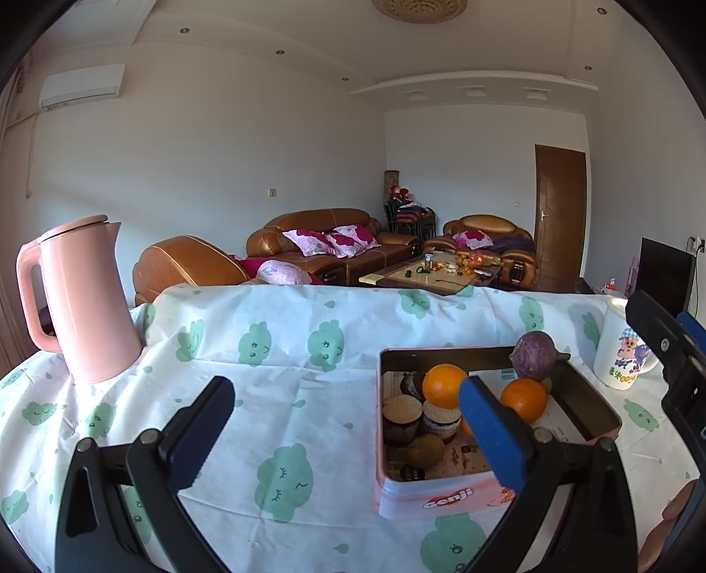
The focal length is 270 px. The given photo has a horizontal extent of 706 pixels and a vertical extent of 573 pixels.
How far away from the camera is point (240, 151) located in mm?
2289

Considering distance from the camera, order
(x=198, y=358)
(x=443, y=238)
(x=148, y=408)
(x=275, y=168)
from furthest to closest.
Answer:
1. (x=443, y=238)
2. (x=275, y=168)
3. (x=198, y=358)
4. (x=148, y=408)

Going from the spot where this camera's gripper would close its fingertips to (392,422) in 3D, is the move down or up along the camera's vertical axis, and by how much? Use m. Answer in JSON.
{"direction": "down", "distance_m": 0.056}

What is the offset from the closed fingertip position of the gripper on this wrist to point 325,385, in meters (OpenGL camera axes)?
(-0.021, -0.054, -0.145)

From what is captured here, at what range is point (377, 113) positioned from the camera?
12.788 feet

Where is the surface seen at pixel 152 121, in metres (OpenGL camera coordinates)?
(-1.659, 1.555, -1.479)

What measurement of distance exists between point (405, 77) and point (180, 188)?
3.298 m

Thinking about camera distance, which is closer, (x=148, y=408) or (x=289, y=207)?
(x=148, y=408)

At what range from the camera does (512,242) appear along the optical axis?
3.014 metres

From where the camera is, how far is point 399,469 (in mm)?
170

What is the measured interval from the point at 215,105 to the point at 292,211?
1561mm

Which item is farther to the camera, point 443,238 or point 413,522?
point 443,238

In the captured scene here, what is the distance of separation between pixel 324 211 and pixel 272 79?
1839 millimetres

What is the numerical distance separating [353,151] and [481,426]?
4.247 m

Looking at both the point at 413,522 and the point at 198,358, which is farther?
the point at 198,358

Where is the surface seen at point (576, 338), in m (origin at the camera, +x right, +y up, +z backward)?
(0.336, -0.054, -0.283)

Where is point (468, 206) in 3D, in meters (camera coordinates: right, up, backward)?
(1.976, 1.522, -3.830)

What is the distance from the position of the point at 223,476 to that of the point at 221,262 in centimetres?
117.4

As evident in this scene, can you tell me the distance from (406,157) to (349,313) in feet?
15.467

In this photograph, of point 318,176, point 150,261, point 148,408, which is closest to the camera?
point 148,408

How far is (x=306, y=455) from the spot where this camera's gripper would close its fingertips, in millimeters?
109

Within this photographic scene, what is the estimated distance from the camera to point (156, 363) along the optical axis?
0.263 meters

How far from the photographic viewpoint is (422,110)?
3691mm

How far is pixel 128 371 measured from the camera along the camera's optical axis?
263 mm

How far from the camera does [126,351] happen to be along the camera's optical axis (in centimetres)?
28.9

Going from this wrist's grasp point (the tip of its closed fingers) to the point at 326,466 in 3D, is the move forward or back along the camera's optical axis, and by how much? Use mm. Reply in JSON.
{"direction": "forward", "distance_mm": 48}

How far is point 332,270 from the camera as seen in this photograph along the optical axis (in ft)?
7.467
